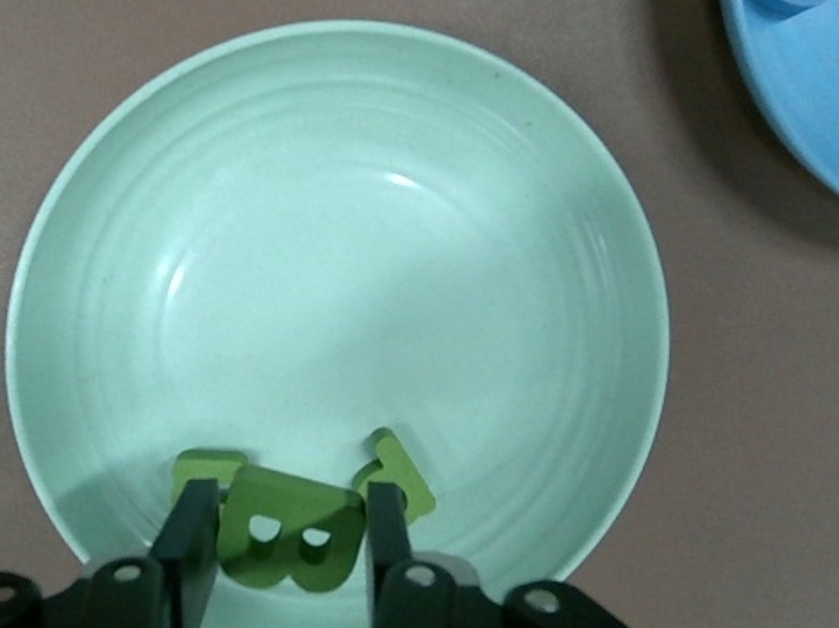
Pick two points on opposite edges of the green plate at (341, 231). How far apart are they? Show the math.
Real span ≈ 19.1 cm
Edges: (16, 272), (667, 329)
Apparent span = √((667 - 16)² + (329 - 272)²) = 653 px
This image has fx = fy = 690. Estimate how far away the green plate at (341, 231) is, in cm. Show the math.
Distance = focal length × real span / apparent span = 690 × 19.1 / 653 = 20.2 cm
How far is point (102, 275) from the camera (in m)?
0.211
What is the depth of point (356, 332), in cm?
22.7
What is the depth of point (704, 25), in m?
0.228
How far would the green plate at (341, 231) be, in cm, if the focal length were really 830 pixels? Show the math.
Distance = focal length × real span / apparent span = 830 × 19.1 / 653 = 24.3 cm
